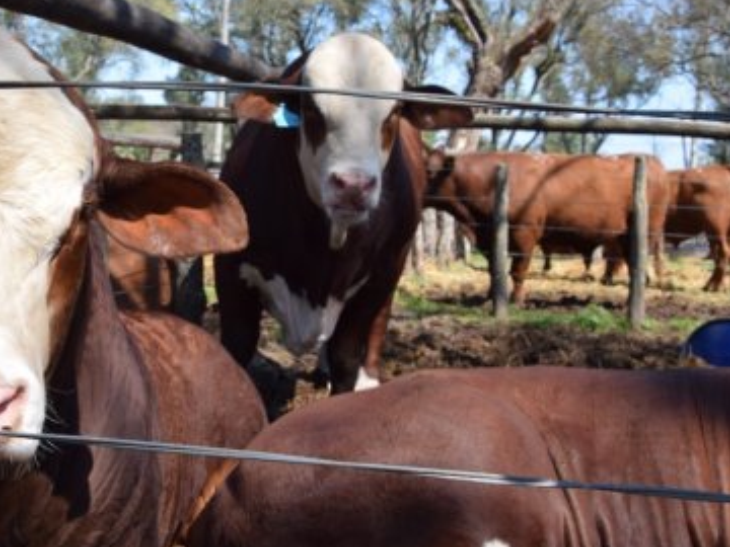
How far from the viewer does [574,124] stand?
6.17 metres

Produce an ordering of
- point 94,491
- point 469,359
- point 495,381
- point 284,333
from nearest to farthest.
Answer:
point 94,491 → point 495,381 → point 284,333 → point 469,359

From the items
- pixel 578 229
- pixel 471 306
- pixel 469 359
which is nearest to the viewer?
pixel 469 359

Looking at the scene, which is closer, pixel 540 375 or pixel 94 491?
pixel 94 491

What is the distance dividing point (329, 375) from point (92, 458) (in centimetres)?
366

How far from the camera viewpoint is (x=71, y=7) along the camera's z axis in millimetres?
3034

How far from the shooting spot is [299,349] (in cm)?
569

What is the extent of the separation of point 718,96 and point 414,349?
25.2 meters

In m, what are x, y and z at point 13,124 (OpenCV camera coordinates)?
(-0.67, -0.28, 1.99)

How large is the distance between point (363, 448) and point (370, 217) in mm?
2951

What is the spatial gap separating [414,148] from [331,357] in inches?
52.9

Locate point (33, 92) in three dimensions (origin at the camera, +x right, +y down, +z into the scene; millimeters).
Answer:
(-663, -363, 2098)

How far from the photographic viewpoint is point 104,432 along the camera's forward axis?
8.10ft

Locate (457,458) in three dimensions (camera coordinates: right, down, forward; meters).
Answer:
(0.21, 0.43, 2.54)

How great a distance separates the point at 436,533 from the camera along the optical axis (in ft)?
7.93

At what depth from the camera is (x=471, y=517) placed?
2430 millimetres

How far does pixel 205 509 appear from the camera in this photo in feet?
8.88

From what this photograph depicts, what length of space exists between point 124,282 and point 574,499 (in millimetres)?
3882

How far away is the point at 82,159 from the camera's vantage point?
209cm

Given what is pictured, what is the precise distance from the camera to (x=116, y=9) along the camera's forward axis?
336 centimetres

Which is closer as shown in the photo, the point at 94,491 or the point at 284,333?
the point at 94,491

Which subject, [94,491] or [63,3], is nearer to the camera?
[94,491]

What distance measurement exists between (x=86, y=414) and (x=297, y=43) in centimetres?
3693
